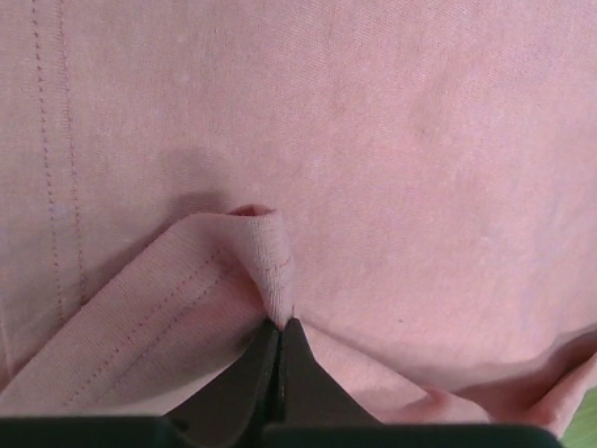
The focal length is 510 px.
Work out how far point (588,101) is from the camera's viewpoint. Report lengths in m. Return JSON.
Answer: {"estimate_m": 0.197}
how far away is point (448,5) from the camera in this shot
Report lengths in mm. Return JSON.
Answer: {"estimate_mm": 156}
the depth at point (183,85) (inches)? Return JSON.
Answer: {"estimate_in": 5.2}
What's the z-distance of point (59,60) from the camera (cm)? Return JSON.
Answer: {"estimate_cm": 11.9}
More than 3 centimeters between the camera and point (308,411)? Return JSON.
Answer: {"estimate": true}
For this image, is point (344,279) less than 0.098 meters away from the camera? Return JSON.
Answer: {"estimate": false}
